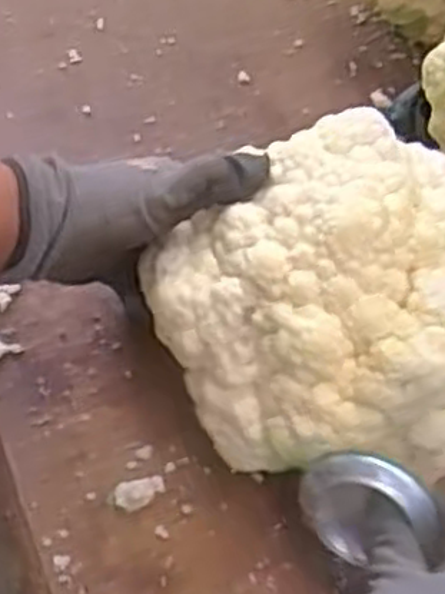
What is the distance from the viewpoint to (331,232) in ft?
1.36

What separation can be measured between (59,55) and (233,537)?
1.184 feet

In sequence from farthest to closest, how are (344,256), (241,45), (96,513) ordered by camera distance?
(241,45), (96,513), (344,256)

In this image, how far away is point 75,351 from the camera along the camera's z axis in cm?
51.9

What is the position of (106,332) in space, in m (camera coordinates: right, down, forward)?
(-0.065, 0.020, 0.526)

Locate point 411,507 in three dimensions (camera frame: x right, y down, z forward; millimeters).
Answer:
(82, 91, 419)

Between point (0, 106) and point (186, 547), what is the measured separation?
314 millimetres

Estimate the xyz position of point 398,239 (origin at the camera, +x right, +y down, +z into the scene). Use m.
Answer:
(0.078, -0.026, 0.424)

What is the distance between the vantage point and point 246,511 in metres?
0.48

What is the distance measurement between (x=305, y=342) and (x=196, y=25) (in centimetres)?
35.5

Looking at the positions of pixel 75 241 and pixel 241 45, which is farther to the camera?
pixel 241 45

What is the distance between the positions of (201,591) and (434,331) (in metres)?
0.16

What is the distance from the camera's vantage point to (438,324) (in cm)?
41.7

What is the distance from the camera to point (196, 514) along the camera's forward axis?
0.47 meters

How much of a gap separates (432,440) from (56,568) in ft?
0.61

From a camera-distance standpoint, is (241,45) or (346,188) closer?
(346,188)

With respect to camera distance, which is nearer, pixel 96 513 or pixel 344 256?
pixel 344 256

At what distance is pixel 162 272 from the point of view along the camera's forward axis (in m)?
0.46

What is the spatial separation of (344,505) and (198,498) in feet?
0.27

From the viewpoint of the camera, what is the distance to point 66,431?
491 mm

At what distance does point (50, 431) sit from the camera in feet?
1.61

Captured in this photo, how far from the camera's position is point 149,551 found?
0.46 meters

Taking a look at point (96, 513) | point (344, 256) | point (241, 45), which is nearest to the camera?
point (344, 256)
